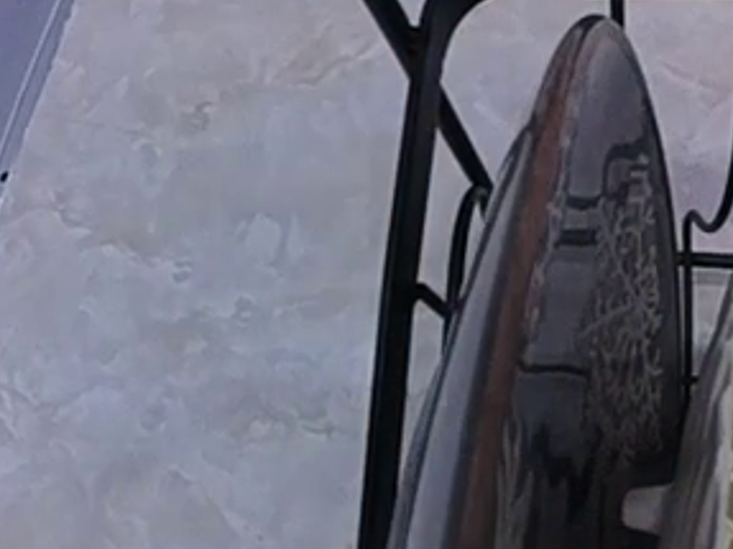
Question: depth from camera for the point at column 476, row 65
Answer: 308 mm

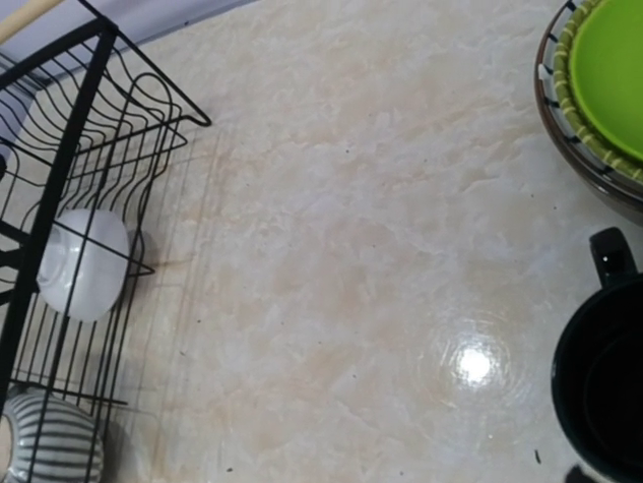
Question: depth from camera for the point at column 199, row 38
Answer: 606 mm

